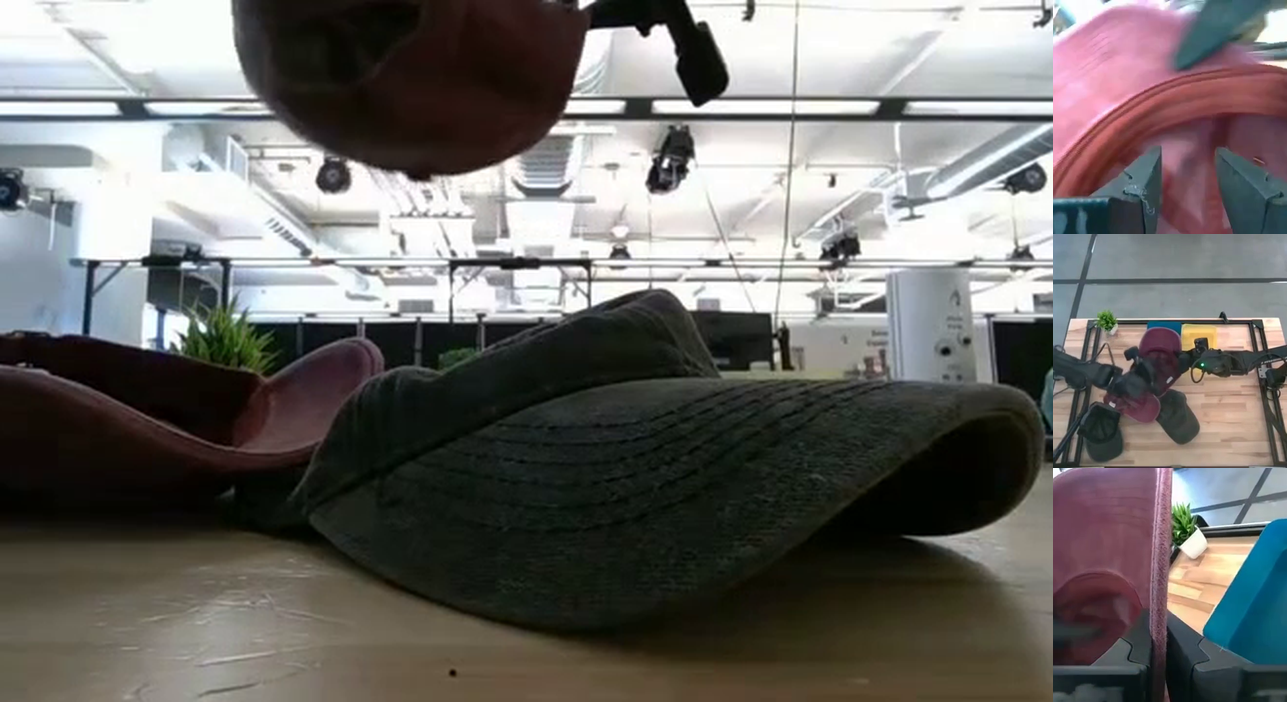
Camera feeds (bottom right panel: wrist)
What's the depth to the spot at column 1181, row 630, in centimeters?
8.3
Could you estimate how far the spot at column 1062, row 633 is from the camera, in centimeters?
14.8
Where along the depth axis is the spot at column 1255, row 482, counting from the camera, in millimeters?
2018
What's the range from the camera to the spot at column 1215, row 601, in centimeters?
48.7
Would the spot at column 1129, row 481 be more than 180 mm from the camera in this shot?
no
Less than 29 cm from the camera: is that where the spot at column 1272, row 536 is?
no
